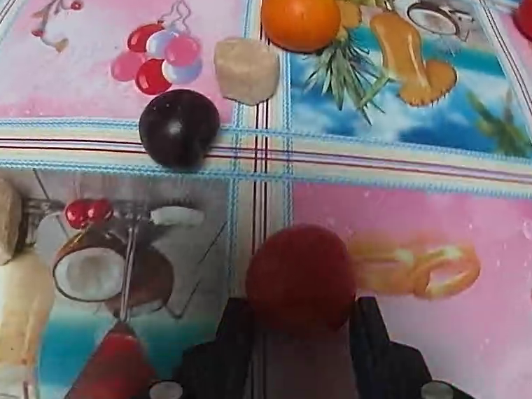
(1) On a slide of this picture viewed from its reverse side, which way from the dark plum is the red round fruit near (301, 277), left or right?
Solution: left
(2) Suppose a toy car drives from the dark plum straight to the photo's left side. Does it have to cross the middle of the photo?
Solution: no
